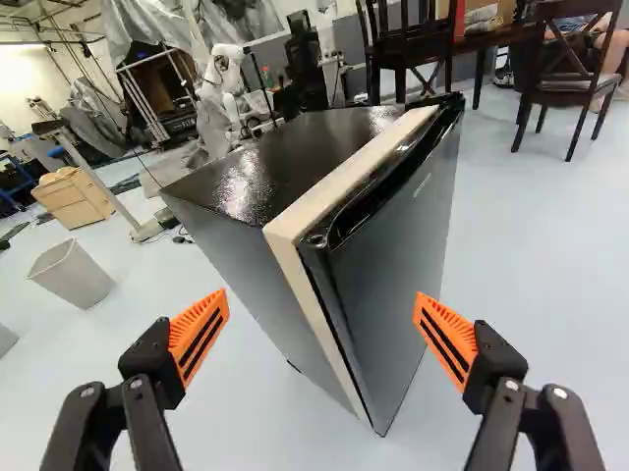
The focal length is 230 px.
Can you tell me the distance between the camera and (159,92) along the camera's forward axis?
433.0 centimetres

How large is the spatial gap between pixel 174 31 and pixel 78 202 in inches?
127.58

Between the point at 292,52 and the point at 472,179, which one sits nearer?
the point at 472,179

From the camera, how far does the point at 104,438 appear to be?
0.097 meters

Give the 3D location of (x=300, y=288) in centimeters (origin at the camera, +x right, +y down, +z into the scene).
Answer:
(-3.2, 5.9, 31.1)

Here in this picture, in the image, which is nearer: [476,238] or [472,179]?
[476,238]

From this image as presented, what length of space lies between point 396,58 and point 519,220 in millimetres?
1481

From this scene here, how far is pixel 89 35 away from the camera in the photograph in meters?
5.497

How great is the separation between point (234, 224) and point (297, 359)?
0.595 m

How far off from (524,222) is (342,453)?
1.374 metres

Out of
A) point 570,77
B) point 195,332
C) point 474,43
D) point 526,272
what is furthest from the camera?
point 474,43

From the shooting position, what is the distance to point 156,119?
4621 millimetres

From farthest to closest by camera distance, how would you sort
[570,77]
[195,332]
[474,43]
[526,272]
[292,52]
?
[292,52] → [474,43] → [570,77] → [526,272] → [195,332]

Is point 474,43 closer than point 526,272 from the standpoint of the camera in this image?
No

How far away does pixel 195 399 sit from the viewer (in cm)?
94.1

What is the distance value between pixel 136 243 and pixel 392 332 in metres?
2.497

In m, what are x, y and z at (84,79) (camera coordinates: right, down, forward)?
(-6.182, -4.245, 5.752)

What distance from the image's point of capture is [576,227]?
3.739 feet

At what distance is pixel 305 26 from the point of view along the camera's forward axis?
2036 millimetres

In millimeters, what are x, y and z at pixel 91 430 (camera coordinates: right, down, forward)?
(-92, 73, 88)

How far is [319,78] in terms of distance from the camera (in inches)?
88.18

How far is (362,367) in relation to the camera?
15.45 inches

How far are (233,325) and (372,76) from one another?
8.227 ft
